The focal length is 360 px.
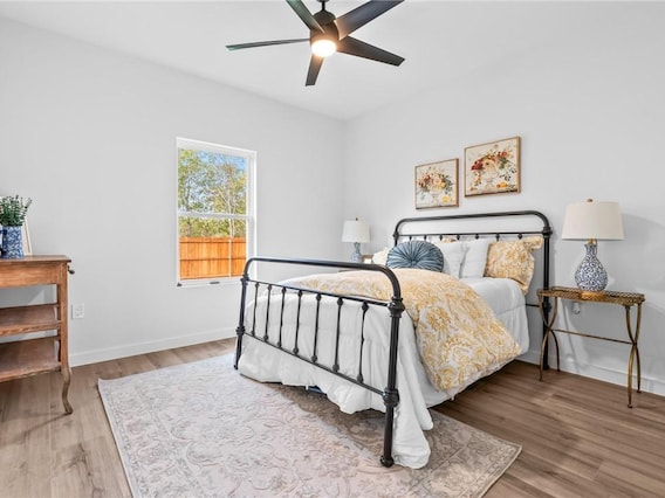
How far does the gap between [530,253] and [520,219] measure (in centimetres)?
33

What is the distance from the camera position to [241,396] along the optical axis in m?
2.28

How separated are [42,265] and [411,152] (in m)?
3.50

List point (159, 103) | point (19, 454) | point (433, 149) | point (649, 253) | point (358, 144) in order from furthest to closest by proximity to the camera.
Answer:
point (358, 144), point (433, 149), point (159, 103), point (649, 253), point (19, 454)

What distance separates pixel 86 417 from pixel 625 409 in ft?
10.6

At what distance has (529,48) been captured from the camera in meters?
3.12

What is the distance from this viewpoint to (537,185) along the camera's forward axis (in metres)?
3.09

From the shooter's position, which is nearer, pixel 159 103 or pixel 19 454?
pixel 19 454

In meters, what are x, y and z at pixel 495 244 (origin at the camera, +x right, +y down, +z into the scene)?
(1.42, -0.04, 3.17)

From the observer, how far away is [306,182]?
445 cm

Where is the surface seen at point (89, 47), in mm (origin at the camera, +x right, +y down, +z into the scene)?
(-2020, -1677, 2882)

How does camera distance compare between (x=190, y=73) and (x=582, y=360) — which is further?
(x=190, y=73)

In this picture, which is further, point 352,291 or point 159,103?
point 159,103

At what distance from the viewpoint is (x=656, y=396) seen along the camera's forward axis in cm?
247

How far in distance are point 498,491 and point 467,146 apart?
9.65 ft

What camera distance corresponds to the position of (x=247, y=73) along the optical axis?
3.43 metres

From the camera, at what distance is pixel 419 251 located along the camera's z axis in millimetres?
3184

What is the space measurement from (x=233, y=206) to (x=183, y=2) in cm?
191

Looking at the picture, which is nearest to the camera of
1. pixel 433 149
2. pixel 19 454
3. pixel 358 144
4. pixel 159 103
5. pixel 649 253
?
pixel 19 454

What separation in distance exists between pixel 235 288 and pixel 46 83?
2.37 meters

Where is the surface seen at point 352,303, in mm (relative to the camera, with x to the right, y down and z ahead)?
(110, 300, 1967)

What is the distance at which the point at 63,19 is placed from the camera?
2570 millimetres

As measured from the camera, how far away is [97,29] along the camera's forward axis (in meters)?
2.71
